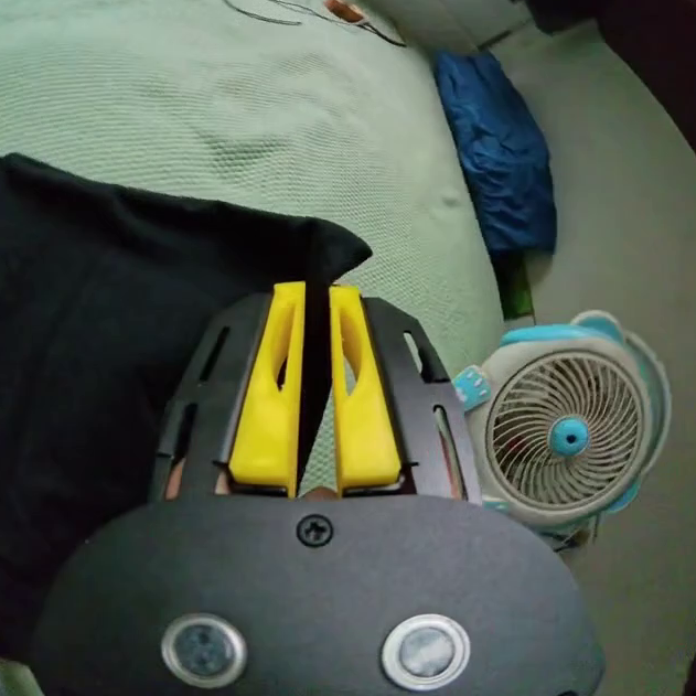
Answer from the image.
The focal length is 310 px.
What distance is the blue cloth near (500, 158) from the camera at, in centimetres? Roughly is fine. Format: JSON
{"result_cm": 61}
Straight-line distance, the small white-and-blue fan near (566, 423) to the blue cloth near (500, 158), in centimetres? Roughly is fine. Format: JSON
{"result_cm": 63}
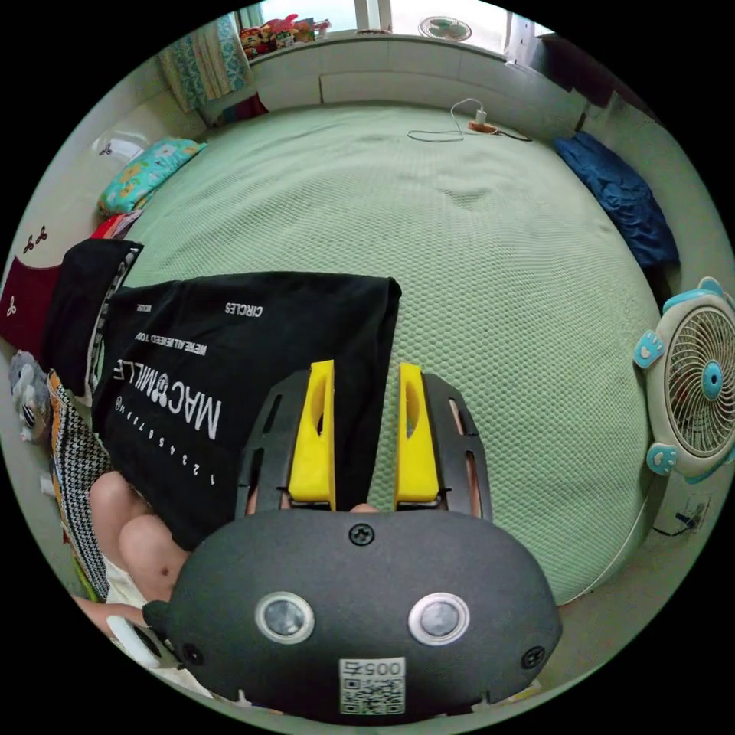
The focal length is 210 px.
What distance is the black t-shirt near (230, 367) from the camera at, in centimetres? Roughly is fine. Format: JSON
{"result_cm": 20}
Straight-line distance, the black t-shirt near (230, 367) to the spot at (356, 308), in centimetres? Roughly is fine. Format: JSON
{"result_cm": 15}
